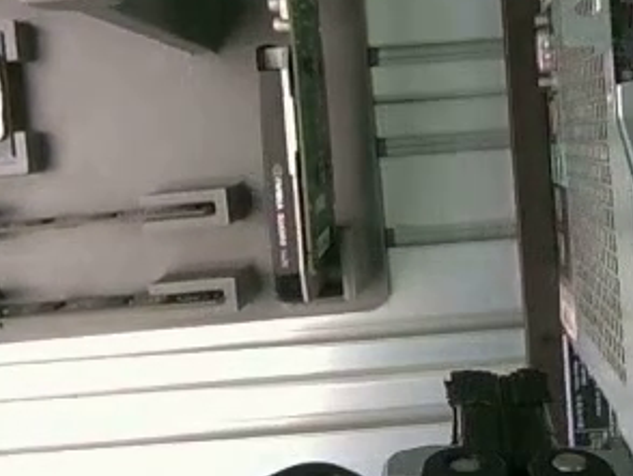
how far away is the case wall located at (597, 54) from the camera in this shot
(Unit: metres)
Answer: 0.221 m
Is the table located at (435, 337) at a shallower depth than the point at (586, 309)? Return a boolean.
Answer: false
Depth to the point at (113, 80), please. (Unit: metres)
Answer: 0.374 m
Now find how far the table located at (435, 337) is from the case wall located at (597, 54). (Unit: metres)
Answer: 0.181 m
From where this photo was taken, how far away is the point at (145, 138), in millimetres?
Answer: 374 mm
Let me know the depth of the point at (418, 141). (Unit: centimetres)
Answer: 36.6 cm
